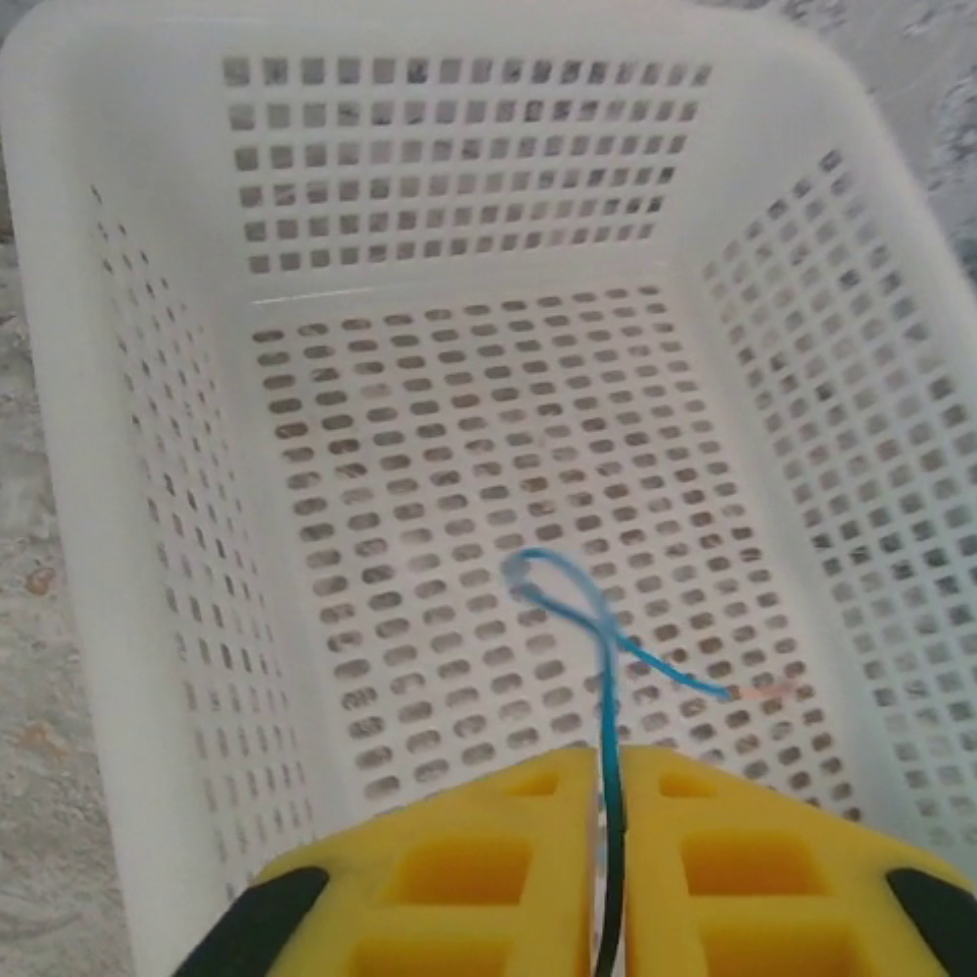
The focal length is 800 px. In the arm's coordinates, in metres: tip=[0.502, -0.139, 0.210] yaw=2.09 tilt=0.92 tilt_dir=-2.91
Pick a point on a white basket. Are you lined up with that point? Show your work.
White basket: pixel (58, 408)
Where the gripper would land if lowered straight down: (407, 824)
Offset right in the picture ≈ -0.091 m
Offset up in the picture ≈ 0.074 m
Picture right, in the arm's axes = (cos(yaw), sin(yaw)) = (cos(2.09), sin(2.09)) = (-0.496, 0.868)
Picture up, in the arm's axes = (-sin(yaw), cos(yaw)) = (-0.868, -0.496)
Move = offset right * picture right + offset up * picture up = -0.091 * (-0.496, 0.868) + 0.074 * (-0.868, -0.496) = (-0.019, -0.116) m
Target = tip + move = (0.502, -0.139) + (-0.019, -0.116) = (0.483, -0.255) m
Distance to move = sqrt((-0.019)^2 + (-0.116)^2) = 0.118 m
Lined up (within 0.02 m)? 0.118 >= 0.02, so no
